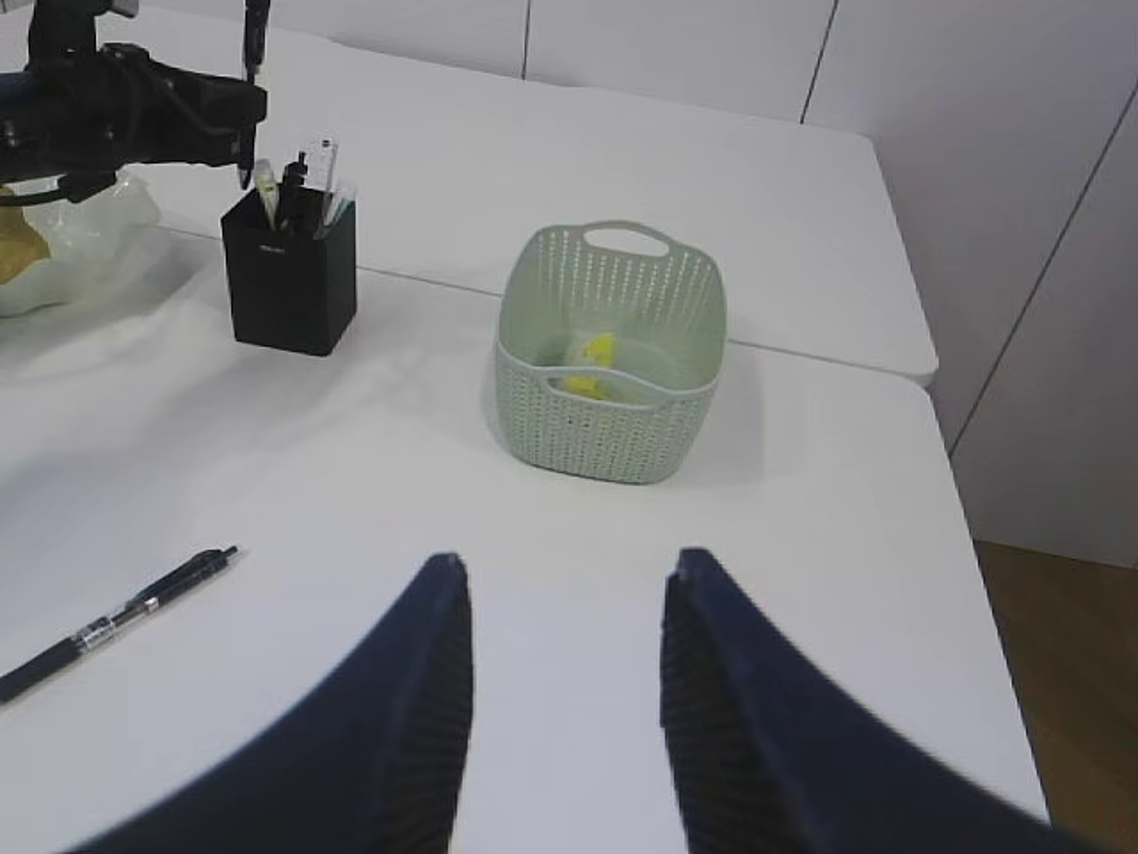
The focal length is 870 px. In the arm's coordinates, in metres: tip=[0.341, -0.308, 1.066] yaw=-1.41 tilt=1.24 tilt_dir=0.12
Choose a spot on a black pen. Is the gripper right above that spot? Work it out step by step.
Black pen: pixel (210, 561)
Going straight down, the gripper lands: below the picture
Error right in the picture ≈ -0.153 m
Error up in the picture ≈ 0.229 m
Picture right, in the arm's axes = (cos(yaw), sin(yaw)) = (cos(-1.41), sin(-1.41)) = (0.160, -0.987)
Picture up, in the arm's axes = (-sin(yaw), cos(yaw)) = (0.987, 0.160)
Move = error right × picture right + error up × picture up = -0.153 × (0.160, -0.987) + 0.229 × (0.987, 0.160) = (0.202, 0.188) m
Target = tip + move = (0.341, -0.308) + (0.202, 0.188) = (0.543, -0.120) m
Distance to move = √(0.202² + 0.188²) = 0.276 m
Lined up (within 0.02 m)? 0.276 ≥ 0.02, so no
